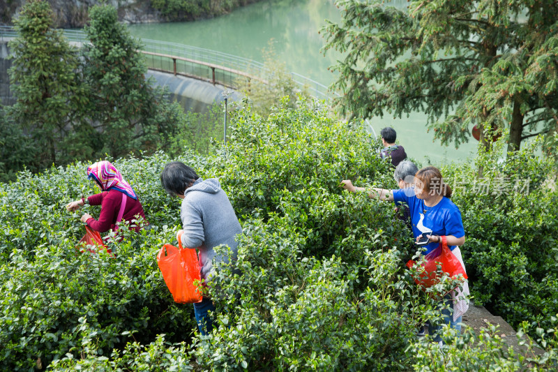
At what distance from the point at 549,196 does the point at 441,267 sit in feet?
9.18

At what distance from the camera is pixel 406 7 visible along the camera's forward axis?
8.70 m

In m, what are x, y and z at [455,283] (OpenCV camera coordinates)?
(1.19, 0.65, 2.99)

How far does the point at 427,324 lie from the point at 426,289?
29.9 inches

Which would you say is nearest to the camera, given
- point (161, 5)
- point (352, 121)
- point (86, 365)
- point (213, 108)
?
point (86, 365)

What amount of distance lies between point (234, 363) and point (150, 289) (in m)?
1.10

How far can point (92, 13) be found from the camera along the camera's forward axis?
1258 cm

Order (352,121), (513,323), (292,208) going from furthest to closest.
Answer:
(352,121)
(513,323)
(292,208)

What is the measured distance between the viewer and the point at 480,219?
195 inches

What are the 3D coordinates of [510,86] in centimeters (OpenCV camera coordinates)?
(354, -152, 681)

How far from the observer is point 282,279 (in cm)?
311

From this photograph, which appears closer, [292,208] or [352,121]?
[292,208]

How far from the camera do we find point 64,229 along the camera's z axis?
4.36 metres

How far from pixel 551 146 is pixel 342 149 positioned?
14.4 feet

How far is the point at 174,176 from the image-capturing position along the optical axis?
319cm

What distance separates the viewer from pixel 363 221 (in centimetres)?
377

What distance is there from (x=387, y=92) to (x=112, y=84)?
799 centimetres

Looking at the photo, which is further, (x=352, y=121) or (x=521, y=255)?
(x=352, y=121)

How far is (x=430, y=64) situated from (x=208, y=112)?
35.1 feet

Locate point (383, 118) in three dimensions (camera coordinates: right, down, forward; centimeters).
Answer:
(449, -286, 1905)

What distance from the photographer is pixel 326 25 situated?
8.80 m

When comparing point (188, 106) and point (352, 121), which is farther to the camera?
point (188, 106)

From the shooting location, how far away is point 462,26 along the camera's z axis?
835cm
